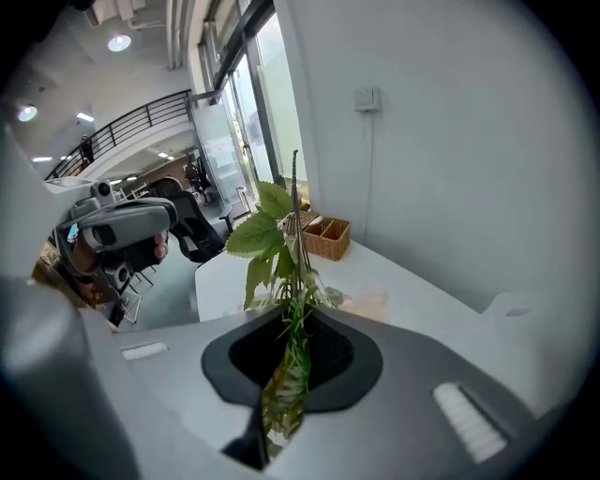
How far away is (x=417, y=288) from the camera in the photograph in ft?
1.131

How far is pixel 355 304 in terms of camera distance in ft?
1.143

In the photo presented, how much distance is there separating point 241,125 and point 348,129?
2.054 m

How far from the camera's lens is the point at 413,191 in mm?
402

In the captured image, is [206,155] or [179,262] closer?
[179,262]

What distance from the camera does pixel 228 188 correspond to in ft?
9.125

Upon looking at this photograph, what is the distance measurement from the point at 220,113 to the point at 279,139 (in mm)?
1944

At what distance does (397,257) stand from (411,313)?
329 mm

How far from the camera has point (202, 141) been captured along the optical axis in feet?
6.745

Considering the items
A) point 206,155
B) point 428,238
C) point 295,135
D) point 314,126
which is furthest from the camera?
point 206,155

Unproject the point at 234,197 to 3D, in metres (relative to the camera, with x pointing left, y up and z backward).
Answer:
(1.427, 0.864, -2.915)

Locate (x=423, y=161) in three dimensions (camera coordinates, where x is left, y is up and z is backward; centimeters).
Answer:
(-38.8, 23.5, -33.1)

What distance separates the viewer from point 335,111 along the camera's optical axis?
18.19 inches

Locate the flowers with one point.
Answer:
(271, 231)

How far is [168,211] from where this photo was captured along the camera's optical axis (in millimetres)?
104

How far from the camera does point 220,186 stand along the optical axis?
2671 millimetres

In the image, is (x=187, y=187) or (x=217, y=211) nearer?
(x=217, y=211)

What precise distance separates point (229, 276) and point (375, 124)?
29.75 inches
